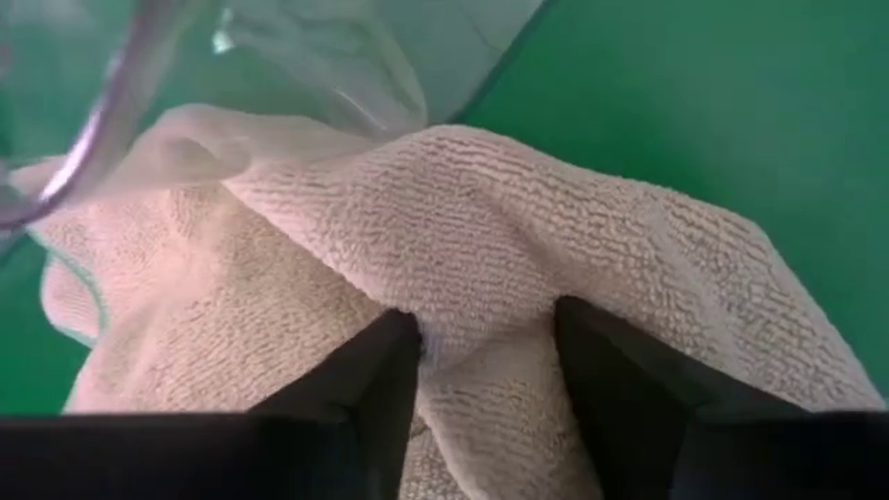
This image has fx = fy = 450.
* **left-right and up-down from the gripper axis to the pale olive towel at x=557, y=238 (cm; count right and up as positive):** (1.5, 2.3)
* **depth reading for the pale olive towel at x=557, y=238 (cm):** 10.1
